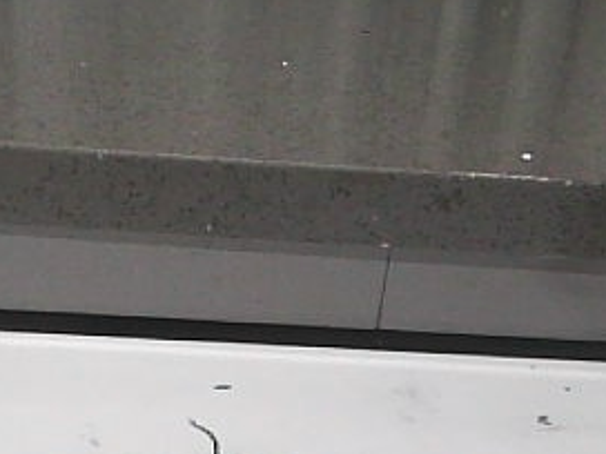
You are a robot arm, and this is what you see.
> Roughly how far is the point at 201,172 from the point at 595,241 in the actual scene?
About 7.5 in apart.
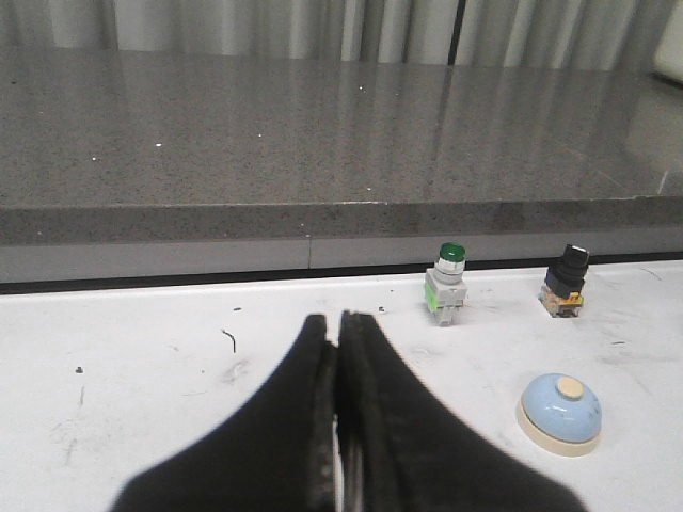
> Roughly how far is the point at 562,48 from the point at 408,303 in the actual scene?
About 36.3 in apart.
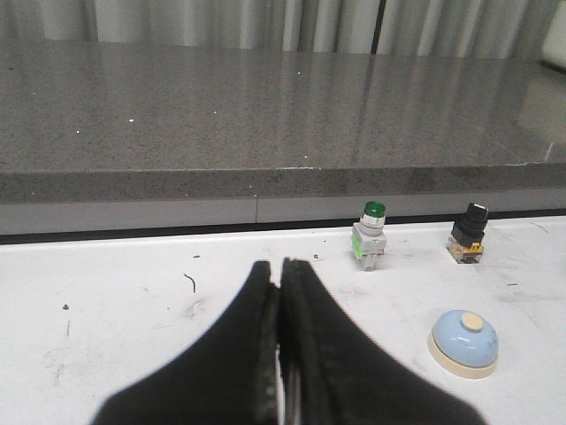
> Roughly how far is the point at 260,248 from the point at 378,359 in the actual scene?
About 18.9 in apart.
